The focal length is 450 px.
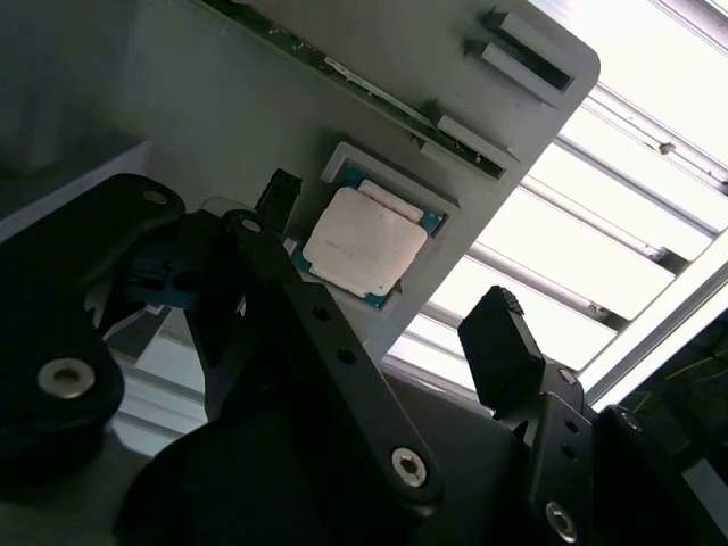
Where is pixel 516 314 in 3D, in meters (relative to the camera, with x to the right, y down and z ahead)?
(0.050, 0.014, 0.146)

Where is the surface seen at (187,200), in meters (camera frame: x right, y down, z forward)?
(-0.077, -0.030, 0.197)

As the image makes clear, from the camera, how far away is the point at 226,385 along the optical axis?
9.8 centimetres

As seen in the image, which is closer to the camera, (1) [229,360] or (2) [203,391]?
(1) [229,360]

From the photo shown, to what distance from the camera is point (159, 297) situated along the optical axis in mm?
98

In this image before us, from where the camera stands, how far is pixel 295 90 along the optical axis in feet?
0.570

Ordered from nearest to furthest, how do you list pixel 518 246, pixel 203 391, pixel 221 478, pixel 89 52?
pixel 221 478, pixel 89 52, pixel 518 246, pixel 203 391

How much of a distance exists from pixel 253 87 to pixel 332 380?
0.140 m

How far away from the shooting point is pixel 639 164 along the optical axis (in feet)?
0.632

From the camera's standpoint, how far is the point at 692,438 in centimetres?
115.1

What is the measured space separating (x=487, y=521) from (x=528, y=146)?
0.498ft

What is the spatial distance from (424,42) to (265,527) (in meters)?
0.162

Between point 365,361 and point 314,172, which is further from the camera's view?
point 314,172

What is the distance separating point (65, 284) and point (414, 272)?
0.159 m

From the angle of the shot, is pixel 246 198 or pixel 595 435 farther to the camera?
pixel 246 198

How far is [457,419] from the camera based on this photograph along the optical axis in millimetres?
89

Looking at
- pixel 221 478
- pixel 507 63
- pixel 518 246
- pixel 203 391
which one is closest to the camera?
pixel 221 478

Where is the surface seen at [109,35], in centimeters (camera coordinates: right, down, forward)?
(-9.4, -8.7, 16.6)

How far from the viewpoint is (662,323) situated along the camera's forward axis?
23.3cm

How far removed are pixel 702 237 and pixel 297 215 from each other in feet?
0.619

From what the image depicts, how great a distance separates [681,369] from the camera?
1256mm

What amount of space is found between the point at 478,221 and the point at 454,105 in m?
0.051

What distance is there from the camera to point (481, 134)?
7.04 inches
